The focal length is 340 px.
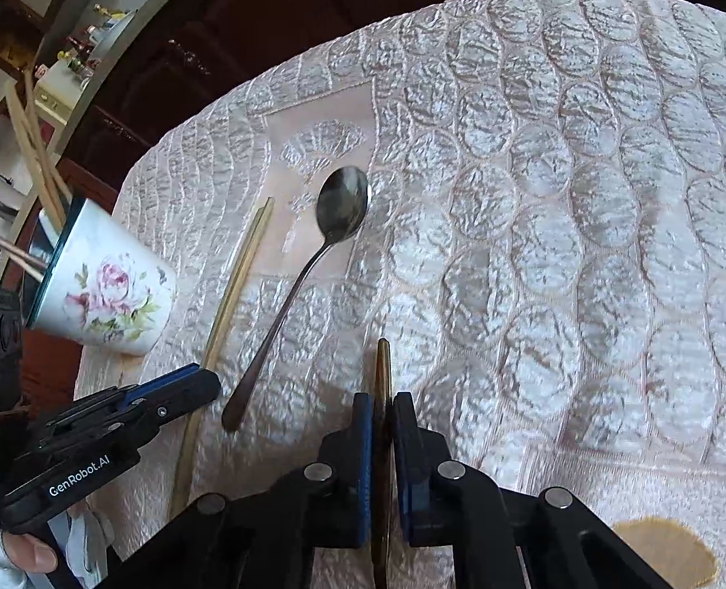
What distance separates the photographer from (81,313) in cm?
19.2

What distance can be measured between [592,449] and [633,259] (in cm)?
7.3

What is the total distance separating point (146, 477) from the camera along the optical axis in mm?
193

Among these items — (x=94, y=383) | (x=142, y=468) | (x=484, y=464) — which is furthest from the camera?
(x=94, y=383)

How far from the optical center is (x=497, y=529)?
54 millimetres

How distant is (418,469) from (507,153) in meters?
0.145

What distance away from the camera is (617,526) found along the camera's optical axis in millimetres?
68

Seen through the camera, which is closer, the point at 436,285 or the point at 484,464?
the point at 484,464

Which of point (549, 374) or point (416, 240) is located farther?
point (416, 240)

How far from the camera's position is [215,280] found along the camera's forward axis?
0.230m

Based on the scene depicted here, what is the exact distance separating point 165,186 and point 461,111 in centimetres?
32.0

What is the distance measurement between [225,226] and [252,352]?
0.119 meters

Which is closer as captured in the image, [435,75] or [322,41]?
[435,75]

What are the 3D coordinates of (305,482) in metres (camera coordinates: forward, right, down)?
(0.074, -0.014, 0.045)

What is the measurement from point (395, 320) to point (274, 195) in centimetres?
13.9

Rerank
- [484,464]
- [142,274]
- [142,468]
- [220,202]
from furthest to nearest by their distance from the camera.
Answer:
1. [220,202]
2. [142,274]
3. [142,468]
4. [484,464]

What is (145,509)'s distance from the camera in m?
0.181

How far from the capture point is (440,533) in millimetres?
63

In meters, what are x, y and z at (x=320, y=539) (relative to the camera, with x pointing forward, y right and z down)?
(0.064, -0.010, 0.056)

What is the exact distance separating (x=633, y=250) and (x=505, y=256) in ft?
0.183

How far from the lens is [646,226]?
10.3cm

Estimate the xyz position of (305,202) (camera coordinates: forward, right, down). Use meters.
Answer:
(0.209, -0.036, -0.058)

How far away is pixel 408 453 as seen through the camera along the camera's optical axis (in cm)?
8.5
